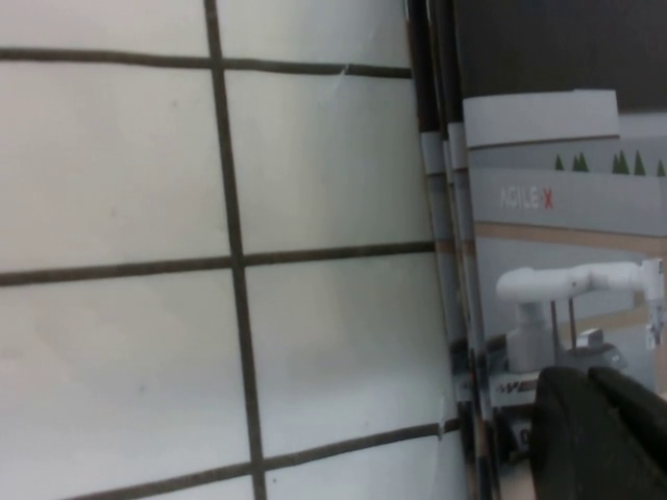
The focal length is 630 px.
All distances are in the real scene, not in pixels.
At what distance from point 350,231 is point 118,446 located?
10.2 centimetres

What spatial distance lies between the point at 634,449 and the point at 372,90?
6.85 inches

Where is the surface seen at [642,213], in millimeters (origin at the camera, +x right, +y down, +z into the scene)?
(101, -15, 205)

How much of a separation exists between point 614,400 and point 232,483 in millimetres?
136

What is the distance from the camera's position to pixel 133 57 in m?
0.200

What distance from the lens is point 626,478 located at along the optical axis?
0.248 feet

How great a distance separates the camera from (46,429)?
0.183m

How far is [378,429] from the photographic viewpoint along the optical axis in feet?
0.726

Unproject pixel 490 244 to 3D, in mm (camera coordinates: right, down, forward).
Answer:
(49, -4, 194)

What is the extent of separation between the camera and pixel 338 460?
0.215 meters

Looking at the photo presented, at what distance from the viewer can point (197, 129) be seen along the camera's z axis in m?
0.206

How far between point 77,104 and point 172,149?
30 millimetres

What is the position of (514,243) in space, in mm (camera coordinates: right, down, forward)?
(57, -5, 195)

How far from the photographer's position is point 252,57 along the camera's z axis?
8.44 inches

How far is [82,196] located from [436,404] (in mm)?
140

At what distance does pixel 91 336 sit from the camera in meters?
0.189

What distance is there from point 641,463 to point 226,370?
14.4cm

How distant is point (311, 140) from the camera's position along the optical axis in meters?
0.221
